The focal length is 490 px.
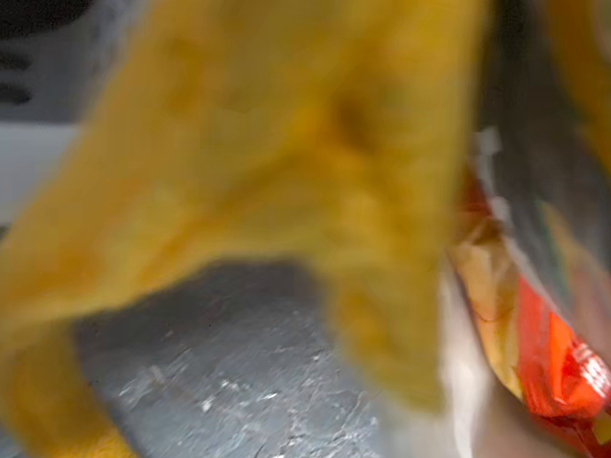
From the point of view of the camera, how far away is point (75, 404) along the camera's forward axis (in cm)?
18.1

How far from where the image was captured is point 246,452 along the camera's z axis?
0.193 m

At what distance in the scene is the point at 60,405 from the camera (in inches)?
7.06

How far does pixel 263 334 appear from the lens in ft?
0.657

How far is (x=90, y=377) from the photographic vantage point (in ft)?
0.600

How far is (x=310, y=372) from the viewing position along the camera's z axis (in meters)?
0.203

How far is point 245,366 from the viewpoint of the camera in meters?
0.197

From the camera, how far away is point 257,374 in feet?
0.648
